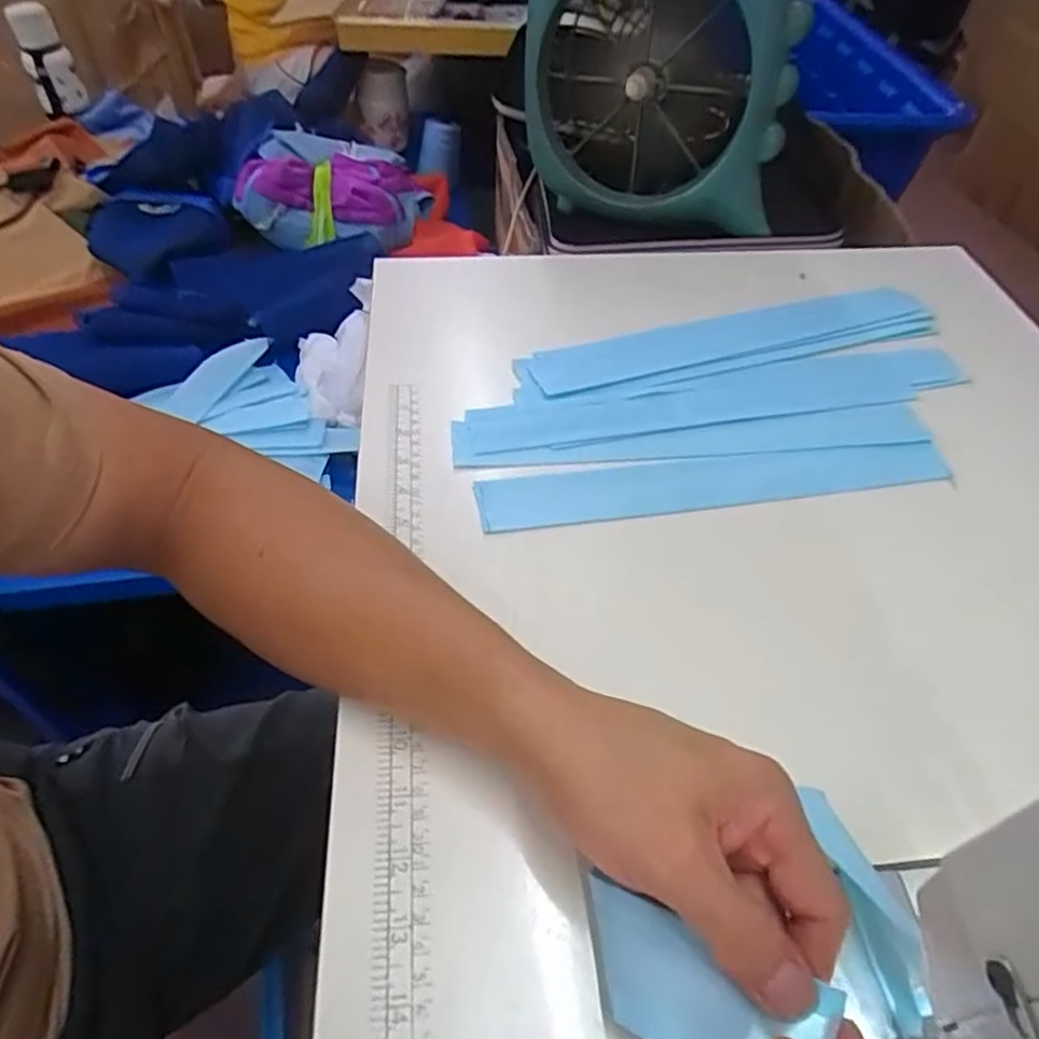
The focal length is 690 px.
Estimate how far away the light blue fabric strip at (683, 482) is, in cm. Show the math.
Opposite edges: (478, 509), (942, 456)
Real size ≈ 29.4 cm
Size in the image = sqrt((942 - 478)^2 + (509 - 456)^2) = 467 px
Depth = focal length * real size / size in the image = 690 * 29.4 / 467 = 43.4 cm
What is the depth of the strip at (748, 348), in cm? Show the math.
Opposite edges: (530, 383), (921, 303)
Real size ≈ 30.2 cm
Size in the image = sqrt((921 - 530)^2 + (383 - 303)^2) = 399 px
Depth = focal length * real size / size in the image = 690 * 30.2 / 399 = 52.2 cm
